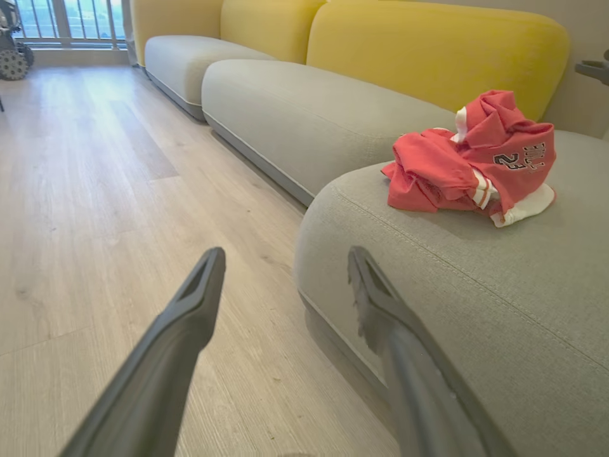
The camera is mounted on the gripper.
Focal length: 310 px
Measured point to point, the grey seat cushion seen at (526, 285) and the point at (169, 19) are 281.8 centimeters apart.
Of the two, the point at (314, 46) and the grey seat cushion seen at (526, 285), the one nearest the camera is the grey seat cushion seen at (526, 285).
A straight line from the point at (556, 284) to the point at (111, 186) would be 122.4 centimeters long.
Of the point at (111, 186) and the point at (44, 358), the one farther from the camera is the point at (111, 186).
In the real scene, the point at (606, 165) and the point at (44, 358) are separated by 124.1 centimeters, point to point.
